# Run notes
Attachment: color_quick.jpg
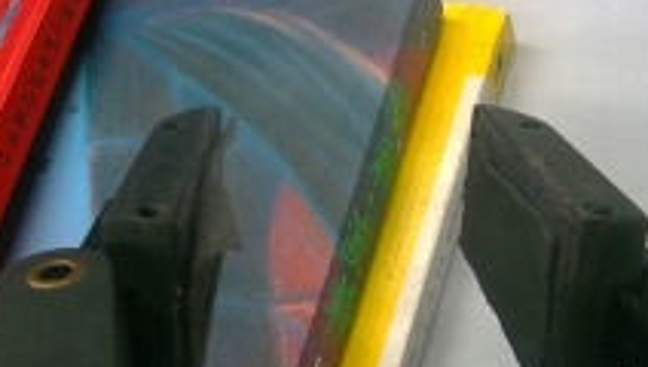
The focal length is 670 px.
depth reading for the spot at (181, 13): 181 mm.
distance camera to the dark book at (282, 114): 154 mm.
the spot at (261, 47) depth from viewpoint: 164 mm.
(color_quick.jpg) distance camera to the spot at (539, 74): 171 mm.
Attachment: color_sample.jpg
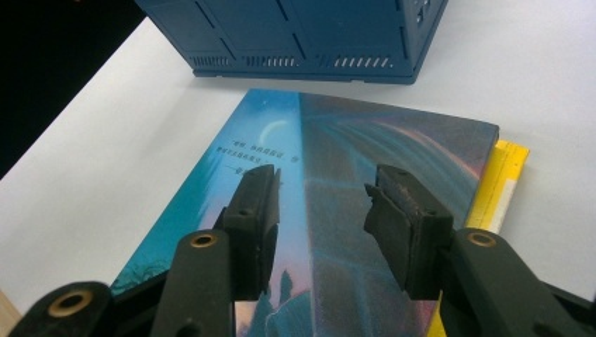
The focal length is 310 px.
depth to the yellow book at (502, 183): 146 mm.
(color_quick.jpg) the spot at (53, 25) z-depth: 179 mm.
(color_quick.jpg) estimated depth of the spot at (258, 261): 142 mm.
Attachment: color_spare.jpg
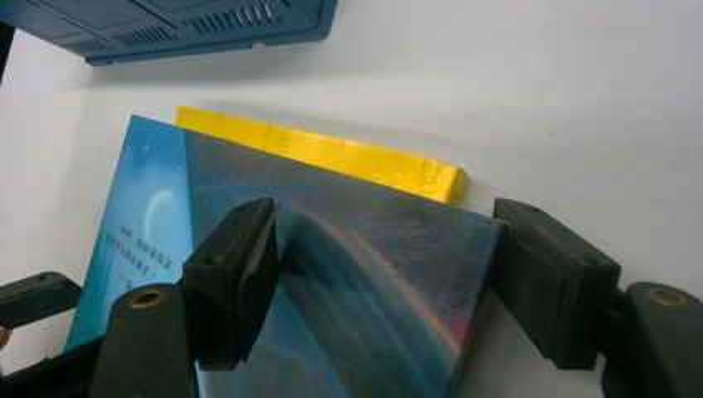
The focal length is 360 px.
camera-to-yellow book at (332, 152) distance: 122 mm.
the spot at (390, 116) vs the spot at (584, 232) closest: The spot at (584, 232).
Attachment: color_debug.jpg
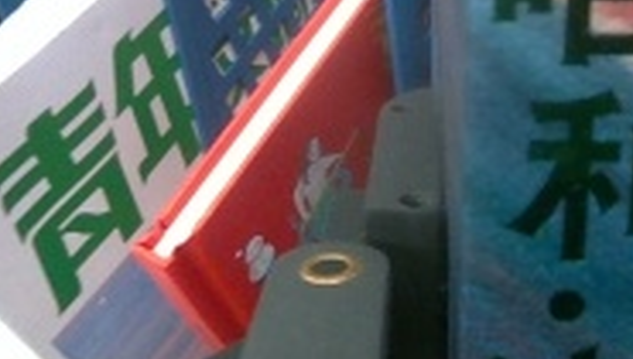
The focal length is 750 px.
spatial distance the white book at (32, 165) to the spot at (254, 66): 96 mm.
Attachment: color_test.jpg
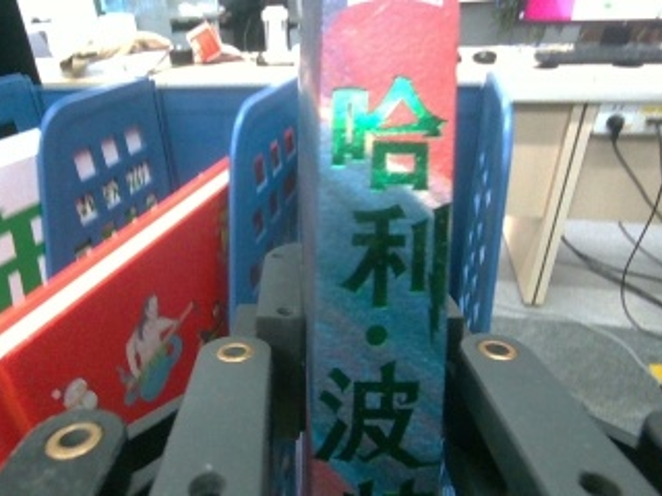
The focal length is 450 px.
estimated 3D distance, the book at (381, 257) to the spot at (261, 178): 118 mm.
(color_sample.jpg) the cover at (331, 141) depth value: 174 mm.
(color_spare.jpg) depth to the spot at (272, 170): 99 mm.
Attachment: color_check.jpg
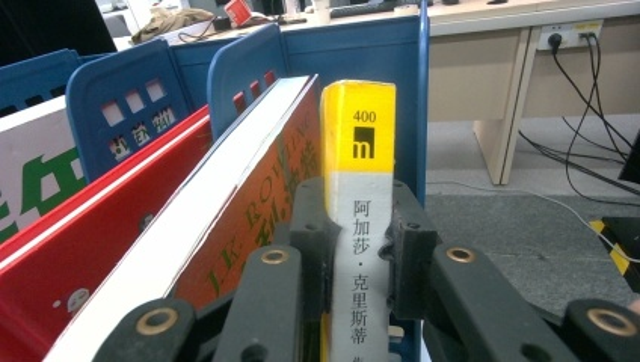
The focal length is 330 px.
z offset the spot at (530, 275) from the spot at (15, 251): 998 mm.
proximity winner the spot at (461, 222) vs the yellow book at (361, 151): The yellow book at (361, 151).
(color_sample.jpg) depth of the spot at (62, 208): 320 mm.
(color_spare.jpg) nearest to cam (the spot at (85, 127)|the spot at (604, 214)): The spot at (604, 214).
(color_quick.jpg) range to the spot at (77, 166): 173 mm.
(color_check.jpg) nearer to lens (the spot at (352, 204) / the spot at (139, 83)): The spot at (352, 204).
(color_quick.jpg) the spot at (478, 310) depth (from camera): 153 mm.
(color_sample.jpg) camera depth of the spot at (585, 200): 141 mm.
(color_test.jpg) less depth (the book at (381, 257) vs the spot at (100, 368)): The book at (381, 257).
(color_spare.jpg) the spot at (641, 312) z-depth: 56 mm.
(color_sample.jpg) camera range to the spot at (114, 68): 474 mm.
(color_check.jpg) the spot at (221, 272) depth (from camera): 83 mm.
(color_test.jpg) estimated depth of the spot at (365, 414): 67 mm.
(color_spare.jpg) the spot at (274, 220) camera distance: 94 mm.
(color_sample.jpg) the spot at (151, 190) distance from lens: 277 mm.
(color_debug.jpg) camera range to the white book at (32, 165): 220 mm.
